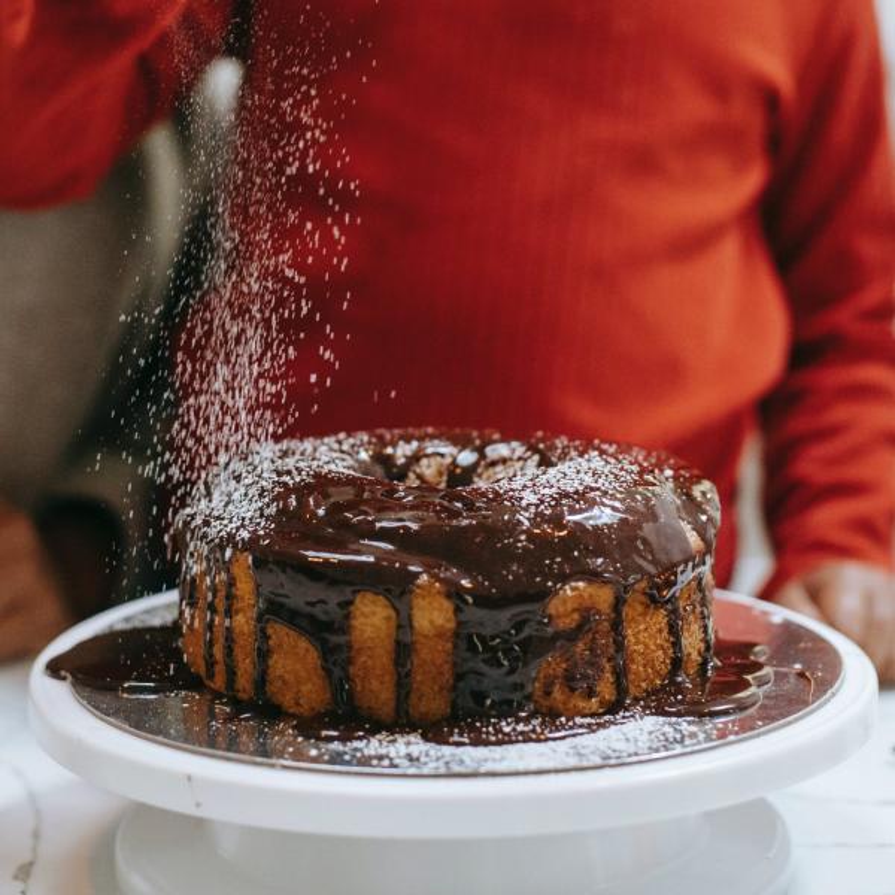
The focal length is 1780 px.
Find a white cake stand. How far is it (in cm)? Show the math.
Location: (454, 816)
Edges: (42, 745), (853, 751)
Apparent size = sqrt((853 - 42)^2 + (751 - 745)^2) = 811 px
Real size: about 25.6 cm
Depth = focal length * real size / apparent size = 1780 * 25.6 / 811 = 56.2 cm
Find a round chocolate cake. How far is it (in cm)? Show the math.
Location: (448, 578)
Edges: (184, 582), (707, 573)
Apparent size = sqrt((707 - 184)^2 + (582 - 573)^2) = 523 px
Real size: about 18.2 cm
Depth = focal length * real size / apparent size = 1780 * 18.2 / 523 = 61.9 cm
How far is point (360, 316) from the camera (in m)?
0.888
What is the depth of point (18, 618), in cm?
89.4
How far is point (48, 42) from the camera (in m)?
0.713
